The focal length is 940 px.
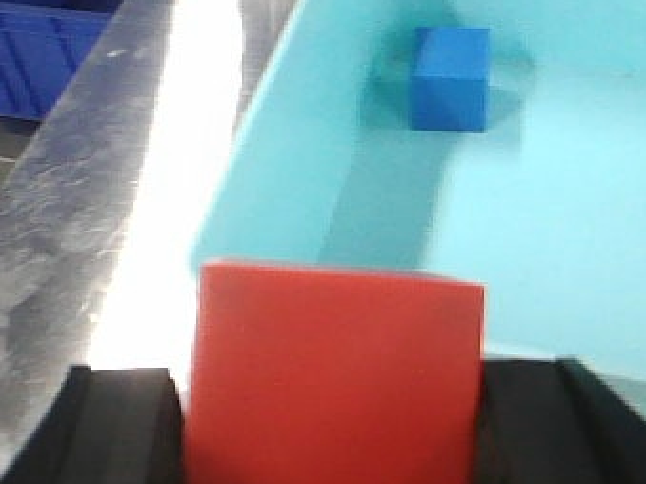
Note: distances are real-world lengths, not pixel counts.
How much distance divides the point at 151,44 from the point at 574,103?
0.743 feet

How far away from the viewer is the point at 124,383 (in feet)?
0.347

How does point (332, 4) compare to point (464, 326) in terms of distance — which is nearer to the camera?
point (464, 326)

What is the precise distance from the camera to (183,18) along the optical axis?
520 millimetres

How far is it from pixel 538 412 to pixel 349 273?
0.026 metres

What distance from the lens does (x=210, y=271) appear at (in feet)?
0.373

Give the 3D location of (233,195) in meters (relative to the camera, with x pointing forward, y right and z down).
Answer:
(0.306, -0.029, -0.015)

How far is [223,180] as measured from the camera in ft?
0.973

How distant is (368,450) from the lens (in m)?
0.109

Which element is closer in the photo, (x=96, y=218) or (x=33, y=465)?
(x=33, y=465)

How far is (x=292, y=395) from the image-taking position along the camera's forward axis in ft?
0.353

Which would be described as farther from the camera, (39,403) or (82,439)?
(39,403)

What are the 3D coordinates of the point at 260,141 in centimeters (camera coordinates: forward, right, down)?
(32.1, -2.1, -3.4)

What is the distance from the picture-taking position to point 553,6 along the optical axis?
43.5 centimetres

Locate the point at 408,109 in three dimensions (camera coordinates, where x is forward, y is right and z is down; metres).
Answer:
(0.449, 0.042, -0.064)

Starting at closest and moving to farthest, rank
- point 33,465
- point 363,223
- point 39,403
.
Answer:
point 33,465 < point 39,403 < point 363,223

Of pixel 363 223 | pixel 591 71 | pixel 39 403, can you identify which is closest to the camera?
pixel 39 403

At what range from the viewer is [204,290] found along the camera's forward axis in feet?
0.365

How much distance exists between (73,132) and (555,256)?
0.797ft

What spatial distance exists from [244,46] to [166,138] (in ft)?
0.245

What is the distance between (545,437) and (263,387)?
0.031m

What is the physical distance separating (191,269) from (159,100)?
21.9 centimetres

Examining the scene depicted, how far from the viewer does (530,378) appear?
4.16 inches
